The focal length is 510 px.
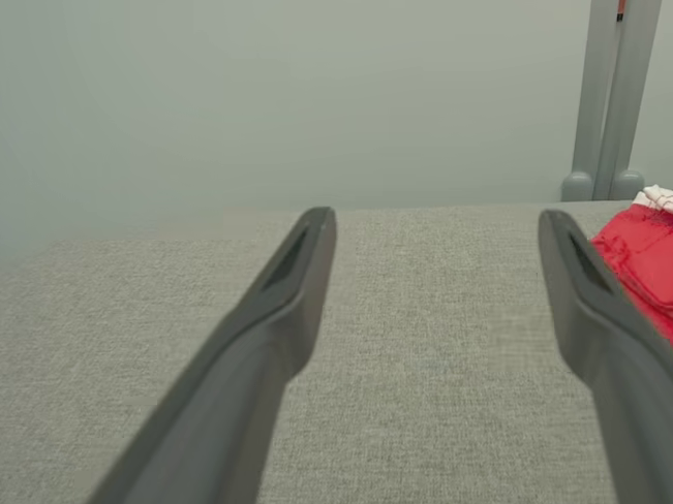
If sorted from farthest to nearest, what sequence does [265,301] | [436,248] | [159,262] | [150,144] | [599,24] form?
[150,144]
[599,24]
[159,262]
[436,248]
[265,301]

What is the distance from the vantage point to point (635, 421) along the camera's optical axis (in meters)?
0.061

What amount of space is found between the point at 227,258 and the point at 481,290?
0.543 feet

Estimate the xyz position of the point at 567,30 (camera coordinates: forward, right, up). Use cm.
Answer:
(52.3, 26.0, 25.2)

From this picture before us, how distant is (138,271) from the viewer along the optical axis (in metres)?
0.353

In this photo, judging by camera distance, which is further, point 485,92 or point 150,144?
point 150,144

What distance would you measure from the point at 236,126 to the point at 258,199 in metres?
0.110

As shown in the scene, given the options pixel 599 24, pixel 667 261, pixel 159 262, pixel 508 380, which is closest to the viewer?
pixel 508 380

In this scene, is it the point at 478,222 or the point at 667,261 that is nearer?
the point at 667,261

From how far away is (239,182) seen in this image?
2.346 feet

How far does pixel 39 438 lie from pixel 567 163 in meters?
0.599

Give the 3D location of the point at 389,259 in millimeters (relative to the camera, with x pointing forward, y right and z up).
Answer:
(315, 33, -5)

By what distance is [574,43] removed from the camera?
0.530 m

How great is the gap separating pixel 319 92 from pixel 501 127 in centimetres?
23.1

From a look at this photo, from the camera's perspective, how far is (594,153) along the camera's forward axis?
60.6 centimetres

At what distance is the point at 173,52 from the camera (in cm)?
61.8

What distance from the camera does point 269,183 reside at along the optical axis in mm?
708

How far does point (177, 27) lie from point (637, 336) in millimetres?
639

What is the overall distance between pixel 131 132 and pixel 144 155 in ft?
0.109

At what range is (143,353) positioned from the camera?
283 millimetres

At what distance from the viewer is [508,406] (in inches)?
8.45

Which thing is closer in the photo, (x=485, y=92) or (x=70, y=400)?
(x=70, y=400)

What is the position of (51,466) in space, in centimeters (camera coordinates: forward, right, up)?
(23.8, -11.7, -8.9)
